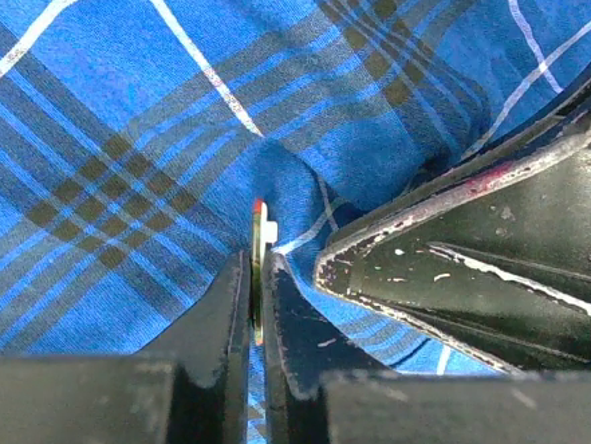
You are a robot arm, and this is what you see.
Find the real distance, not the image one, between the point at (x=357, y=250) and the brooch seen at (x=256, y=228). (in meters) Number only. 0.029
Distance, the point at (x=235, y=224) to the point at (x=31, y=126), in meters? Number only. 0.071
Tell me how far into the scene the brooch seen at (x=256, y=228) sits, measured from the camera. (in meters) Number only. 0.140
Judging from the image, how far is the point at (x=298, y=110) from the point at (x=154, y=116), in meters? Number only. 0.045
